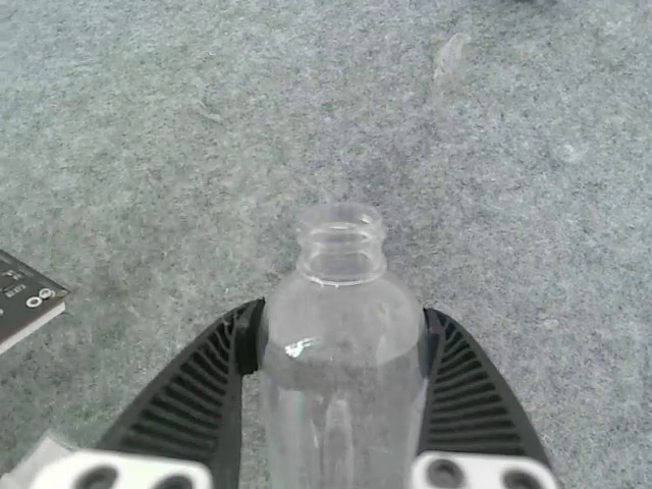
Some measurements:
Is the distance from the camera to the open bottle @ (x=342, y=351) greater than the distance to the spot at (x=86, y=22)? No.
Quick sanity check: the spot at (x=237, y=366) more than 20 cm out from the camera? No.
How far away does the spot at (x=438, y=291) sit from the point where this was shot? Reply in plain English. The depth is 26.5 cm.
The spot at (x=130, y=36) vs the spot at (x=395, y=236), which is nearer the lens? Reply in plain English. It's the spot at (x=395, y=236).
If I'm looking through this camera, how far away is the spot at (x=595, y=317)? Reply in plain English. 25.8 cm, roughly.
Say the depth of the spot at (x=402, y=326). Reply in plain English. The depth is 12.1 cm.
Distance, the open bottle @ (x=342, y=351) to the spot at (x=402, y=326)? Reply in plain English. Approximately 1.7 cm.
How far does the spot at (x=86, y=22) sit from the spot at (x=237, y=366)? Reply in plain English. I'd say 35.0 cm.
